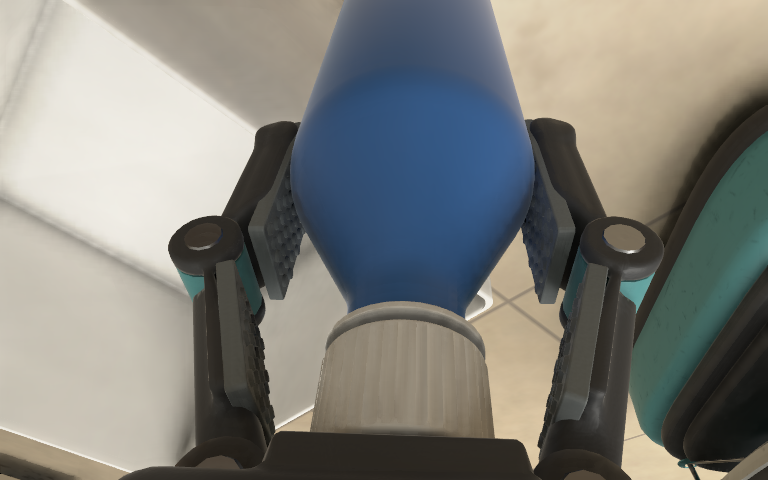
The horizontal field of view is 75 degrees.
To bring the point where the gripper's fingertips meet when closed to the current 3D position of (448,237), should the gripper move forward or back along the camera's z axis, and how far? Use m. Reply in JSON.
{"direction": "back", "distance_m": 0.043}

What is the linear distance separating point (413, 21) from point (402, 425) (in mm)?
98

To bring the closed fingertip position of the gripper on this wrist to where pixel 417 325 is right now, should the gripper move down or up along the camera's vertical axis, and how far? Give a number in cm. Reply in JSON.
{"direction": "down", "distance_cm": 2.8}

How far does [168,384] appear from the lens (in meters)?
0.666

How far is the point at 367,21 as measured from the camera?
0.133 meters

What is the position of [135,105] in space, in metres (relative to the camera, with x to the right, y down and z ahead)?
(-0.268, -0.145, 0.544)

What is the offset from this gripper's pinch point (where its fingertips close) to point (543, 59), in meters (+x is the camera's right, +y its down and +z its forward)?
(0.146, -0.158, 0.349)

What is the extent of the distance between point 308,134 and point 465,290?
0.048m

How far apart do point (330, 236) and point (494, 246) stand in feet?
0.109

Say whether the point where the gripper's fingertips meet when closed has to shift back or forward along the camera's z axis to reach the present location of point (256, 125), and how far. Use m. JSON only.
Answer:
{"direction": "forward", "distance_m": 0.124}

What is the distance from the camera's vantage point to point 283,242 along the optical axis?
0.121m

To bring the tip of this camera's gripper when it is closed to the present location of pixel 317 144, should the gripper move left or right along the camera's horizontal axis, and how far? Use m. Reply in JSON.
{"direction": "left", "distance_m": 0.021}

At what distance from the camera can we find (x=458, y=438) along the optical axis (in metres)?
0.062

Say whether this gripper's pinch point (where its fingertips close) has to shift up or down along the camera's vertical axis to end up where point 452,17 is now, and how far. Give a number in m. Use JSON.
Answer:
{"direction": "up", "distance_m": 0.042}

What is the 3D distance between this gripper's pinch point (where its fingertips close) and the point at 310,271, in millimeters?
510

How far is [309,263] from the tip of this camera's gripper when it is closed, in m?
0.528

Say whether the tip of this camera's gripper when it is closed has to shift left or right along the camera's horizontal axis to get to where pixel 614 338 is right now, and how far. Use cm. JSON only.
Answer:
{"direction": "right", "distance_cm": 3.3}

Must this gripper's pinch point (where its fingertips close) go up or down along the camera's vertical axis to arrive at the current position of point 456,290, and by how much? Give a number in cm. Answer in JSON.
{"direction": "down", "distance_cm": 2.5}

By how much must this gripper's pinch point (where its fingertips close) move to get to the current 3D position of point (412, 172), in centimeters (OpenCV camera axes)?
(-0.2, 0.3, -4.0)

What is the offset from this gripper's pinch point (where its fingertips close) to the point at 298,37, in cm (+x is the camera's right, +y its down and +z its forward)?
(-6.6, -12.2, 20.8)
